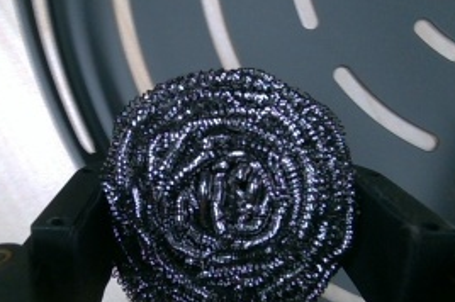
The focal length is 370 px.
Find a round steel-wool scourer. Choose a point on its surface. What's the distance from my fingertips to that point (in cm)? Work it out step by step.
Where the fingertips would meet: pixel (217, 179), depth ≈ 11.2 cm
Round steel-wool scourer: pixel (230, 168), depth ≈ 7.6 cm
Ahead = object depth - fingertip depth = 7.6 - 11.2 = -3.6 cm
Right of the fingertips ≈ 0.0 cm
Down from the fingertips ≈ -0.4 cm
Straight-line distance = √(ahead² + right² + down²) = √((-3.6)² + 0.0² + (-0.4)²) = 3.6 cm
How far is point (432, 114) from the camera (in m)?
0.165
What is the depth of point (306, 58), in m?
0.166
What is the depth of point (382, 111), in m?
0.165
